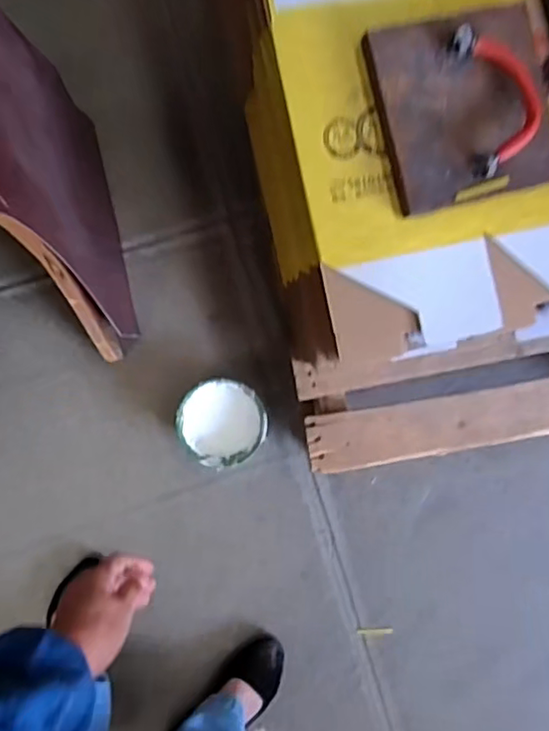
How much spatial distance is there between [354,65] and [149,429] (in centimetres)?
60.6

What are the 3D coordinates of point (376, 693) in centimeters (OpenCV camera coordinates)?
(17.3, 55.7, 102.2)

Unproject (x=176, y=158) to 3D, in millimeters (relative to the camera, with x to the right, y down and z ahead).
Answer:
(-164, -346, 996)

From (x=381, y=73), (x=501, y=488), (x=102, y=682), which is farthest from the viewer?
(x=501, y=488)

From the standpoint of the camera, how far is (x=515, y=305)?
687 millimetres

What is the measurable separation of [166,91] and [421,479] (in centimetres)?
77.0

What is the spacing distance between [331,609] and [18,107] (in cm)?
85.6

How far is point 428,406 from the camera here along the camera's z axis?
2.939 ft

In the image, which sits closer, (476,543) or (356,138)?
(356,138)

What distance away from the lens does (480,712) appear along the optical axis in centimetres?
105.8

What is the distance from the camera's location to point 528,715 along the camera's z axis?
3.561 feet

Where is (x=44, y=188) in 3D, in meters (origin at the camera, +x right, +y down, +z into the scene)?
(-0.260, -0.200, 0.675)

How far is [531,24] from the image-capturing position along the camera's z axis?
26.51 inches

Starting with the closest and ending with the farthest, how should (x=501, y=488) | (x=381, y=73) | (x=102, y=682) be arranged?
(x=381, y=73), (x=102, y=682), (x=501, y=488)

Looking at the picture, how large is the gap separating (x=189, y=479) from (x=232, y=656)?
0.299 meters

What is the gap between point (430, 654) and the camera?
1042 millimetres

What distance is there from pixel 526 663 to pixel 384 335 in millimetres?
686

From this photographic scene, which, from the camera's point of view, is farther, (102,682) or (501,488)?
(501,488)

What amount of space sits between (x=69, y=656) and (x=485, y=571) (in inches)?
32.68

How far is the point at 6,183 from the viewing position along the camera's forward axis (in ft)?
1.949

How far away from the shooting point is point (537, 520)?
1.081m

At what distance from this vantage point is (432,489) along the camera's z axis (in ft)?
3.330

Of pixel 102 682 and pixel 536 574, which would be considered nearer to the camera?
pixel 102 682
